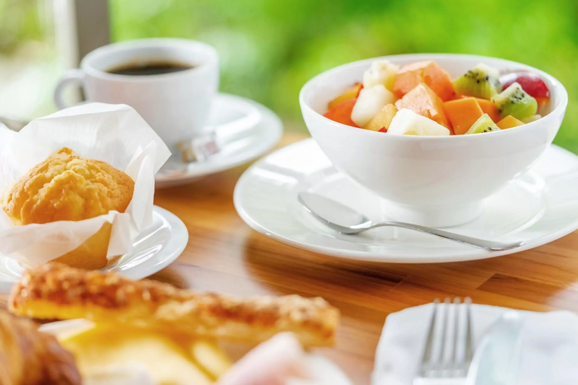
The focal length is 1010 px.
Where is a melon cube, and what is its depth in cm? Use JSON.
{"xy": [415, 125], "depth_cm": 51.8}
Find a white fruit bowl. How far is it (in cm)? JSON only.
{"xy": [429, 160], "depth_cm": 50.8}
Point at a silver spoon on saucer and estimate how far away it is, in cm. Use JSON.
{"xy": [362, 223], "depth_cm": 53.9}
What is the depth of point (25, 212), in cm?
49.3
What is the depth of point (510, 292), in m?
0.49
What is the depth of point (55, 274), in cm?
43.9
